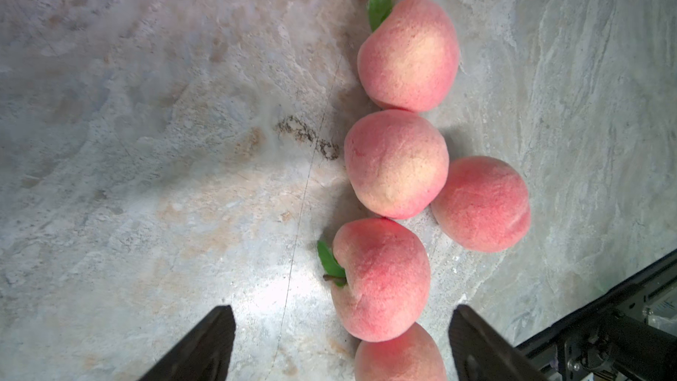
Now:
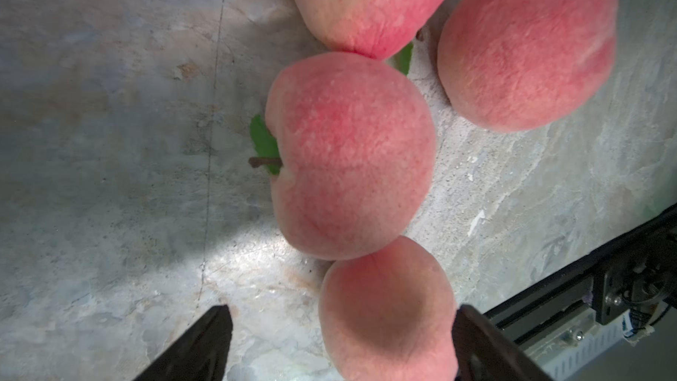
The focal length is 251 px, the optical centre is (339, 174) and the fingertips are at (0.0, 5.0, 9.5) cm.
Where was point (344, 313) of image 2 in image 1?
[376, 375]
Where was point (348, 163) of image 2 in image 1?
[387, 295]
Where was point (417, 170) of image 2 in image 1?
[421, 295]
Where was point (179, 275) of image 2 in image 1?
[264, 343]
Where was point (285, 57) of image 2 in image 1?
[339, 204]
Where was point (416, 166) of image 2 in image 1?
[420, 293]
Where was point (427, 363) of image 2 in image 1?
out of view
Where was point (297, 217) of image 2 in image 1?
[357, 319]
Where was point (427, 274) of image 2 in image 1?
[427, 349]
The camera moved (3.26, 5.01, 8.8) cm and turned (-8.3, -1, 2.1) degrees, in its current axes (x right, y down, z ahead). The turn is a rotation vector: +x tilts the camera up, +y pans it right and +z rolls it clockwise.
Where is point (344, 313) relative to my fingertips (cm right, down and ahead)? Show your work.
Match in image 1: (376, 375)
Lens distortion: small
With the camera's turn undone = (376, 375) rotated by (8.3, 1, -2.1) degrees = (383, 320)
Disparity in x = 383 − 344 = 39 px
Pixels from centre = 383 − 339 = 44 px
Depth = (focal length × move right − pixels from centre × move ahead) ÷ disparity = (251 × 3.26 − 44 × 8.8) ÷ 39 = (818.26 − 387.2) ÷ 39 = 431.06 ÷ 39 = 11.1 cm
Right of the camera ≈ 0.2 cm
Down from the camera ≈ 5.8 cm
From the fingertips = (right, down, depth) − fingertips = (0.2, 5.8, 11.1) − (0.0, 5.0, 9.5) = (0.2, 0.8, 1.6) cm
Would closing now pinch that exact spot? maybe
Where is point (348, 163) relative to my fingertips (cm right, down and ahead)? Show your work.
Match in image 1: (387, 295)
Lens distortion: small, but non-square pixels can throw off triangulation
Depth by eye ≈ 7.7 cm
Right of the camera = (x − centre x) × depth ÷ focal length = (348 − 339) × 7.7 ÷ 251 = 0.3 cm
Down from the camera = (y − centre y) × depth ÷ focal length = (163 − 174) × 7.7 ÷ 251 = -0.3 cm
From the fingertips = (right, down, depth) − fingertips = (0.3, -0.3, 7.7) − (0.0, 5.0, 9.5) = (0.3, -5.3, -1.8) cm
Would closing now pinch that exact spot? no
